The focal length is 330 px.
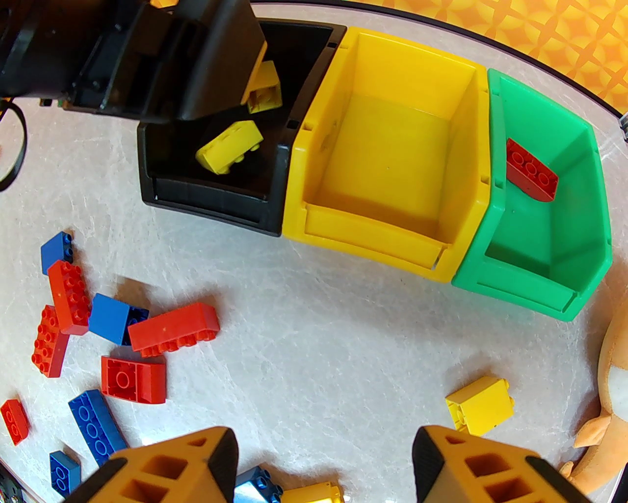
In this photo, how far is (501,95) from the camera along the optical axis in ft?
0.71

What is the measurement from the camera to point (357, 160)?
26.4cm

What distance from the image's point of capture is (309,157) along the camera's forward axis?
188mm

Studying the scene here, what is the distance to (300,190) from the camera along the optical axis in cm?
19.8

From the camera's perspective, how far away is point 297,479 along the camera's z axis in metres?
0.21

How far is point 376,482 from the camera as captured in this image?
210 mm

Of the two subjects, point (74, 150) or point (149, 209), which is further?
point (74, 150)

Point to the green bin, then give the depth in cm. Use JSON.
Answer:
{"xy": [538, 236], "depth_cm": 24.9}

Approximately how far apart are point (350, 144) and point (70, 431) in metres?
0.38

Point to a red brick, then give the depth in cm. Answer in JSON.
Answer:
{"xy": [532, 168], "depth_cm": 24.2}

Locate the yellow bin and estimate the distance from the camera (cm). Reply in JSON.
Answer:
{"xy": [388, 147], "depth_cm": 26.7}

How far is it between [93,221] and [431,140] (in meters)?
0.33

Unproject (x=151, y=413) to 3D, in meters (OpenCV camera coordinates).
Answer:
(-0.135, 0.116, 0.224)

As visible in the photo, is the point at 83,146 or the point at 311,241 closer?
the point at 311,241

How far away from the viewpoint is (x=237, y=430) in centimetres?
22.2

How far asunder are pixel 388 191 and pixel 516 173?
0.400ft

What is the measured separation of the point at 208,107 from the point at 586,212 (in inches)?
10.98

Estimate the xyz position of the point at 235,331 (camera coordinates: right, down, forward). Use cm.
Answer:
(-6.1, 4.5, 23.8)

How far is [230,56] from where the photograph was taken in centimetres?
11.4
